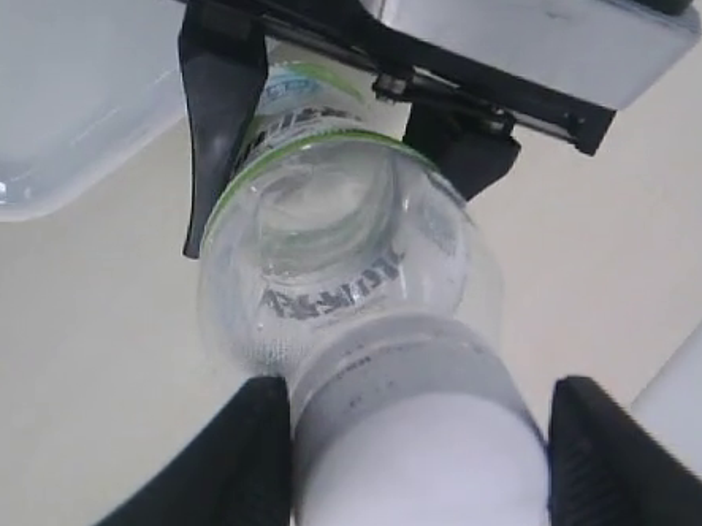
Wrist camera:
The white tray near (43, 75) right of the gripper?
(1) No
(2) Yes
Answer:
(1)
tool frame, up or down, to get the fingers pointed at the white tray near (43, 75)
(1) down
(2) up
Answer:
(2)
